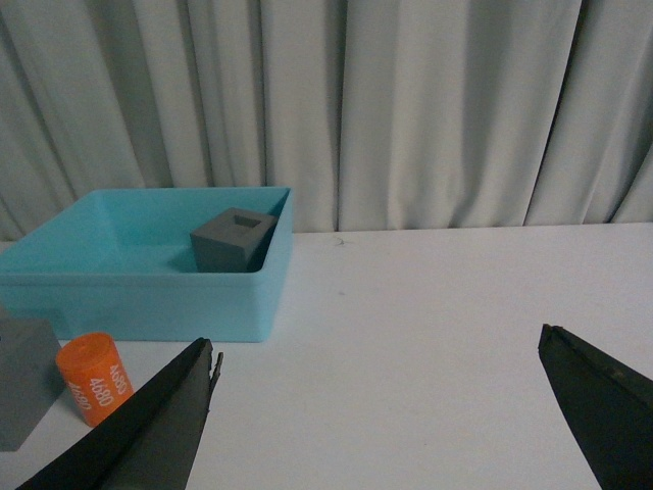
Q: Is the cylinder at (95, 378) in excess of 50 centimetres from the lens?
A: No
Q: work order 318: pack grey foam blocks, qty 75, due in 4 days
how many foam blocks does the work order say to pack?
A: it says to pack 75 foam blocks.
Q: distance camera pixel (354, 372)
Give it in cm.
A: About 43.9 centimetres
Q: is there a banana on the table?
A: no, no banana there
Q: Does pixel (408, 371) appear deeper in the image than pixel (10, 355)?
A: Yes
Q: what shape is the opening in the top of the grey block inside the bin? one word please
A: square
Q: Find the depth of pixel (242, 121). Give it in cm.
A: About 58.9 centimetres
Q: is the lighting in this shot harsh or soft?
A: soft and fairly even
